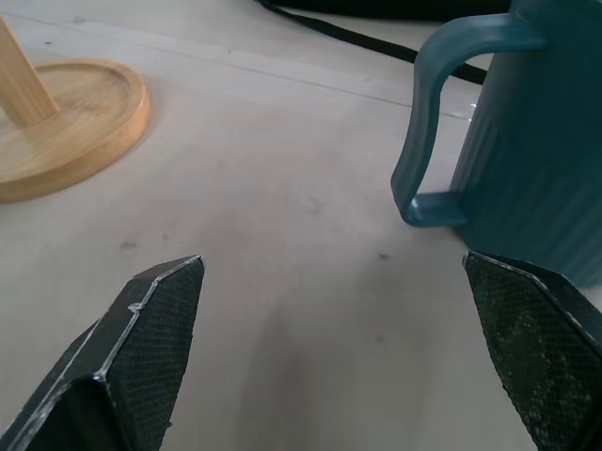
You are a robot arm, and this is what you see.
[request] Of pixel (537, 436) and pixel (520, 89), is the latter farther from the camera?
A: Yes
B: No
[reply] A: Yes
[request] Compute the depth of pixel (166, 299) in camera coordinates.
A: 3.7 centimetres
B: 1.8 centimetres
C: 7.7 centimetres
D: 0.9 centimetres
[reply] C: 7.7 centimetres
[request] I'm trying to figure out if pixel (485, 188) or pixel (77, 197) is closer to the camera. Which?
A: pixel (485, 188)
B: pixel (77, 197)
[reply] A: pixel (485, 188)
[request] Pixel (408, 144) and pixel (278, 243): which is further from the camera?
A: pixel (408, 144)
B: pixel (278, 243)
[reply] B: pixel (278, 243)
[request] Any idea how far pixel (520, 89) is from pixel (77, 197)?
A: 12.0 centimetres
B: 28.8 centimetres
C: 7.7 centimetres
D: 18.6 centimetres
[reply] D: 18.6 centimetres
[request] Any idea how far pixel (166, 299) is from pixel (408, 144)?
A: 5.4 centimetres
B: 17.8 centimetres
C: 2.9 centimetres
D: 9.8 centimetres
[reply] D: 9.8 centimetres
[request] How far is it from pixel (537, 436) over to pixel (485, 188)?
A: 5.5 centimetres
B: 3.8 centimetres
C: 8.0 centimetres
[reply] C: 8.0 centimetres
